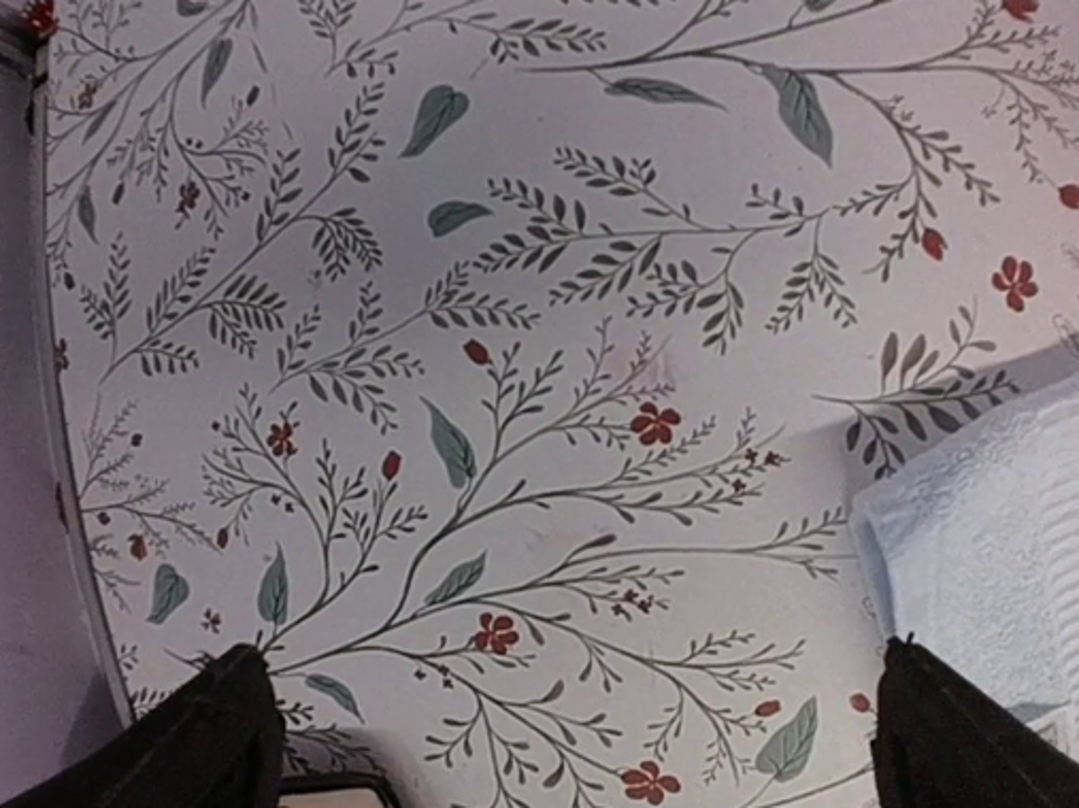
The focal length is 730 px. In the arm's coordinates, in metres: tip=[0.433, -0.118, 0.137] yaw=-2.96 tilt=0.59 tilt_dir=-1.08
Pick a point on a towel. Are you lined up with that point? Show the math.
Towel: at (1065, 549)
Where the gripper would land: (663, 537)
Gap right in the image ≈ 0.135 m
Gap up in the image ≈ -0.010 m
Image right, in the arm's axes = (cos(yaw), sin(yaw)) = (cos(-2.96), sin(-2.96)) = (-0.984, -0.181)
Image up, in the arm's axes = (-sin(yaw), cos(yaw)) = (0.181, -0.984)
Move = gap right × image right + gap up × image up = 0.135 × (-0.984, -0.181) + (-0.010) × (0.181, -0.984) = (-0.135, -0.015) m
Target = tip + move = (0.433, -0.118) + (-0.135, -0.015) = (0.298, -0.133) m
Distance to move = √((-0.135)² + (-0.015)²) = 0.136 m
Lined up (within 0.02 m)? 0.136 ≥ 0.02, so no
